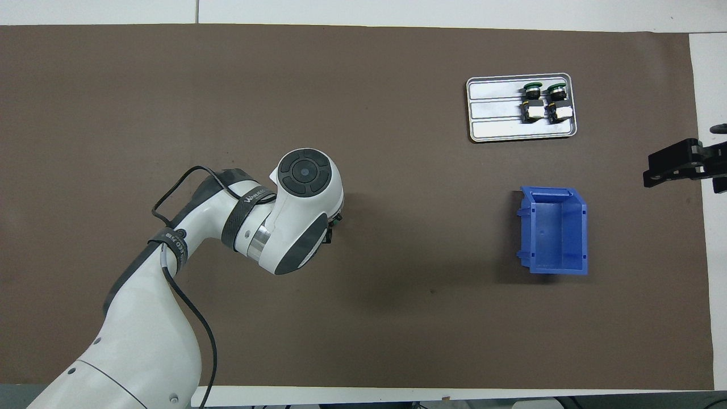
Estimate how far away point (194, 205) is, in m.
0.51
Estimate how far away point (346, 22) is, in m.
0.89
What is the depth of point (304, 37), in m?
0.88
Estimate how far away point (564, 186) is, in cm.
84.9
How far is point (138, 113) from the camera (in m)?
0.87
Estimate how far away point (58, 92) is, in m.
0.88
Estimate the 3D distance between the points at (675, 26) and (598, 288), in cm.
62.5
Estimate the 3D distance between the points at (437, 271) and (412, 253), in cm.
6.7
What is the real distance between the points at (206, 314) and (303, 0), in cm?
73.1
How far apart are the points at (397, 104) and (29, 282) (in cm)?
89.1
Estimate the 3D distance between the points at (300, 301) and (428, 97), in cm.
53.3
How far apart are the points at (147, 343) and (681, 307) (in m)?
1.01
